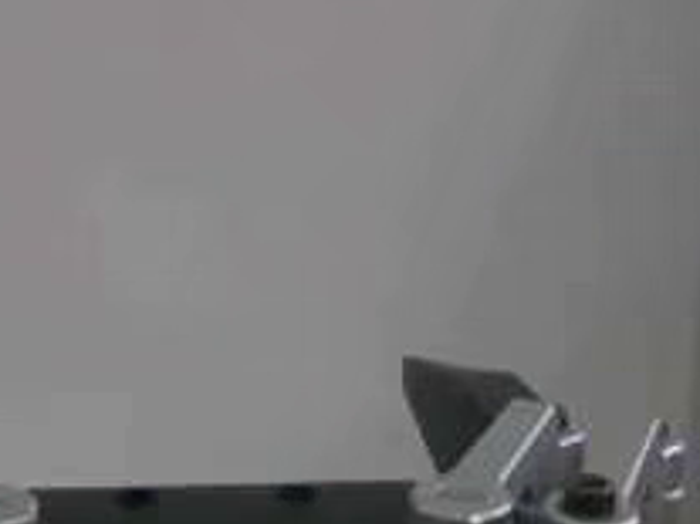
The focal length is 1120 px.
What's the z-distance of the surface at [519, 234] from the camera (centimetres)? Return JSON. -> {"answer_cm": 63.7}
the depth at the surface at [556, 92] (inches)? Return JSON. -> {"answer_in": 25.1}
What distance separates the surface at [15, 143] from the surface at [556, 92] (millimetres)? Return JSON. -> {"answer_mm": 298}
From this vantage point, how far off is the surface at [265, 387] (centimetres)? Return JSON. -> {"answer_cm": 60.6}
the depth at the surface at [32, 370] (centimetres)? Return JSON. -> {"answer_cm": 57.1}
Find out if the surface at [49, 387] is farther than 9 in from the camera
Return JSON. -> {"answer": true}
